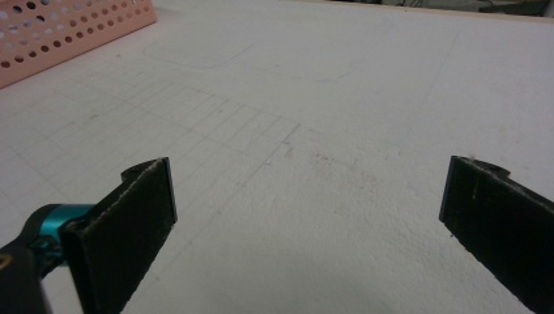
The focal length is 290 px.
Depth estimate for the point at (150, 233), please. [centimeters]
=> Approx. 7.8 centimeters.
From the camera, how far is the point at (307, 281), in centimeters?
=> Approx. 13.8 centimeters.
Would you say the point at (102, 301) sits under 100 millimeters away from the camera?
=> Yes.
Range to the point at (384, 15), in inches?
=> Approx. 14.3 inches.
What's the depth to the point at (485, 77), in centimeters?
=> Approx. 24.0 centimeters.
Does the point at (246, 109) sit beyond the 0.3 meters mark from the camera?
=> No.
